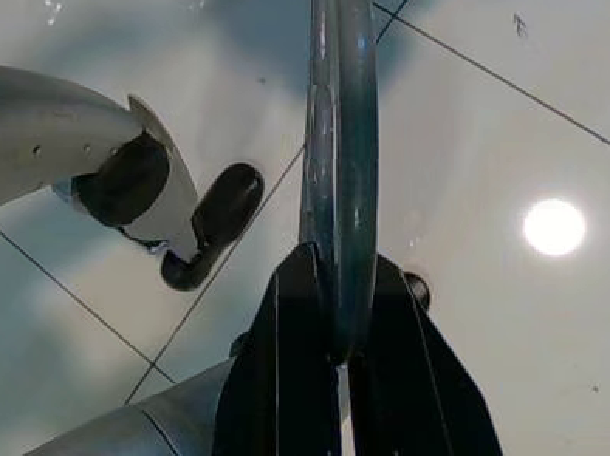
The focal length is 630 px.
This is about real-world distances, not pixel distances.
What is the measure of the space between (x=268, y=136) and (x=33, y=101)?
1.503 ft

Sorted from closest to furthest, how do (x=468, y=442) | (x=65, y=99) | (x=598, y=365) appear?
(x=468, y=442), (x=65, y=99), (x=598, y=365)

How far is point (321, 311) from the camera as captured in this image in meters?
0.08

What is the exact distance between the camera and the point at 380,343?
0.08m

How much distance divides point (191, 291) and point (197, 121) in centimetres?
22.4

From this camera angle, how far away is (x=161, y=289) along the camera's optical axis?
0.83 m

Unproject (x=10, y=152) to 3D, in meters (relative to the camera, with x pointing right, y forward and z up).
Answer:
(-0.171, 0.354, 0.044)

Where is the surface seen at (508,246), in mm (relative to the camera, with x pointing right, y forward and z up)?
(238, 749, -20)

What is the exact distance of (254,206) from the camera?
2.600ft

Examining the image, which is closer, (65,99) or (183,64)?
(65,99)

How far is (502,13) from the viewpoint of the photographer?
757 millimetres

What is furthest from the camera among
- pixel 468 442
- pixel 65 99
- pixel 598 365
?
pixel 598 365

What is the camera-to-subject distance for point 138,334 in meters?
0.83

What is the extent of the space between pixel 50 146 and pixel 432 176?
1.614 feet

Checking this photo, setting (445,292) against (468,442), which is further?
(445,292)

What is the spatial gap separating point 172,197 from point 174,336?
0.33 m

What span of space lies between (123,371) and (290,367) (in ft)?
2.66

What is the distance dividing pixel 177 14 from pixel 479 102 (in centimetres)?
42.3

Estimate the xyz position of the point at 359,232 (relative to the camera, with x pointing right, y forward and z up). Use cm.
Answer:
(0.8, 9.0, -0.1)

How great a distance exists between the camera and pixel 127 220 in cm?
50.2

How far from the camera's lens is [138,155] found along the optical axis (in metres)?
0.48

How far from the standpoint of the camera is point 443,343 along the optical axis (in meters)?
0.08

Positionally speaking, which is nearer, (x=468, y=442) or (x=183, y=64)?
(x=468, y=442)
